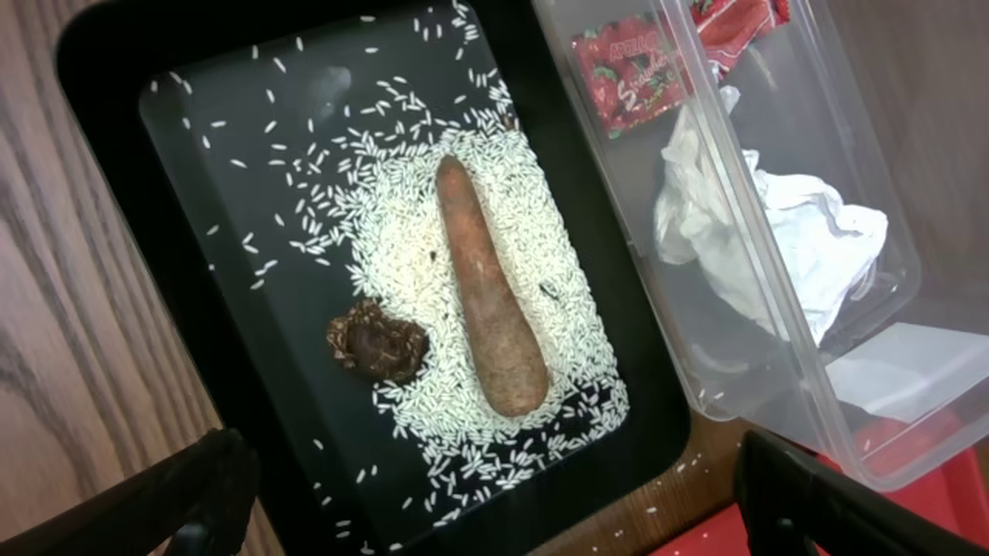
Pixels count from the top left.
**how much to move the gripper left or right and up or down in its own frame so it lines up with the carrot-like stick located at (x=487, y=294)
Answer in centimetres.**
0.3 left and 3.5 down

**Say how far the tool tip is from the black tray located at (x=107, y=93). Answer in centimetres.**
23.9

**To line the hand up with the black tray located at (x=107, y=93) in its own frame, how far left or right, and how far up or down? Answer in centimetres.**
17.0 left and 5.0 up

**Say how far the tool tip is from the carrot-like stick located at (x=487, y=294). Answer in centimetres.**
13.9

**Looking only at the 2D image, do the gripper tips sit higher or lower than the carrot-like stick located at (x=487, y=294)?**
lower

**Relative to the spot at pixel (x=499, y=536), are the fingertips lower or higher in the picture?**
higher

